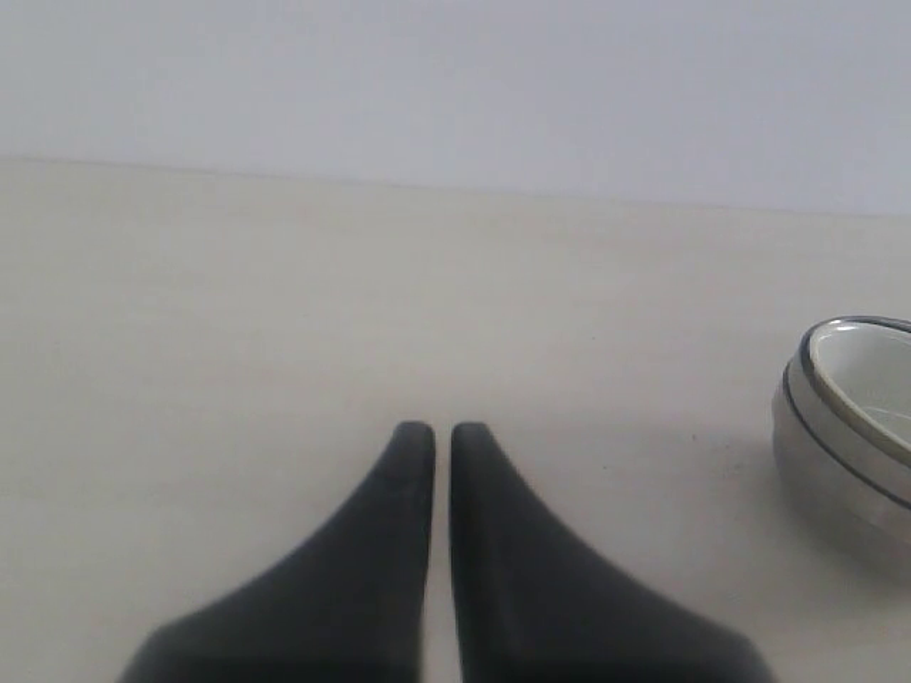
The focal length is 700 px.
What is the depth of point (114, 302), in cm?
48.1
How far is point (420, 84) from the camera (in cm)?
63.7
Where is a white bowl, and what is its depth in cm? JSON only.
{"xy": [874, 384], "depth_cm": 36.4}
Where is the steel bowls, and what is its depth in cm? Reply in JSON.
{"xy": [840, 470], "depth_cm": 30.5}
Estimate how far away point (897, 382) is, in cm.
36.0
